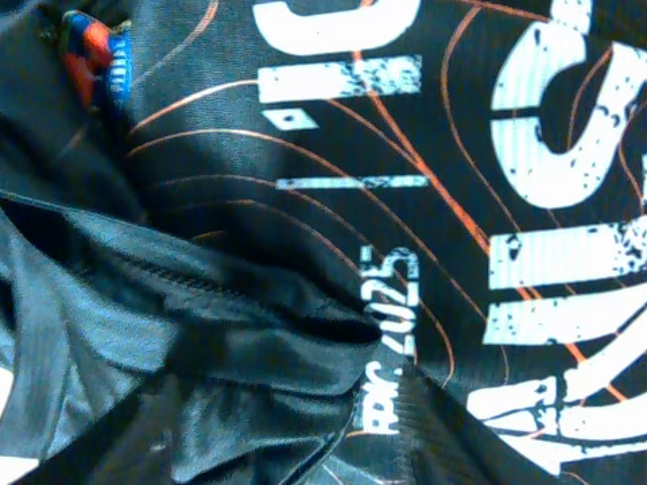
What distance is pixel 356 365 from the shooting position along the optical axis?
100 mm

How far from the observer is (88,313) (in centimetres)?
9.3

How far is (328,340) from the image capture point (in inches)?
3.85

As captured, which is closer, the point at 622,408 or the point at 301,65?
the point at 301,65

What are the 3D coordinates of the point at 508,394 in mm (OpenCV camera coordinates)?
(43, 35, 106)

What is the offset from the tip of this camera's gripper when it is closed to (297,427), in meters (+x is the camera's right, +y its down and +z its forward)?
(0.003, 0.009, 0.008)

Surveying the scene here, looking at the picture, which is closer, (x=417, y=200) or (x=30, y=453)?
(x=417, y=200)

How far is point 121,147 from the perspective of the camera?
0.090m

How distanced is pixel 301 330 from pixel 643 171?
0.256 feet

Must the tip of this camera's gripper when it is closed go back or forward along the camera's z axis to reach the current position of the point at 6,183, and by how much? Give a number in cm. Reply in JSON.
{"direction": "back", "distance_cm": 1.9}

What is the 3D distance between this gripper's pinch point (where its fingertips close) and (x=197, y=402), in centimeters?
2.0

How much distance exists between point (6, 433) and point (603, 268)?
165 millimetres

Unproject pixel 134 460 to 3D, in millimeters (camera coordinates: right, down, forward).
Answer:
(-29, 34, 65)

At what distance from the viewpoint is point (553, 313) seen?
9.9 cm

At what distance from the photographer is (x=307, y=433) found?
0.103 metres

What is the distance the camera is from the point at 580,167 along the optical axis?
0.092 metres

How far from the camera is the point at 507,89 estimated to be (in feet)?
0.287

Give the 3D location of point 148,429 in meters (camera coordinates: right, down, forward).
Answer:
(-0.029, 0.031, 0.071)

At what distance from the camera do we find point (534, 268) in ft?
0.315

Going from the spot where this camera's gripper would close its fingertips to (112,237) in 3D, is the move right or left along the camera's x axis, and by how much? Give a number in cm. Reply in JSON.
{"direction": "left", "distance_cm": 3.4}

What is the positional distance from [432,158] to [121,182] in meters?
0.063

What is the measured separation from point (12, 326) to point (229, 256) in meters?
0.084

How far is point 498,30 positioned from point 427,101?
0.018 metres

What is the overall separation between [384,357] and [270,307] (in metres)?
0.029
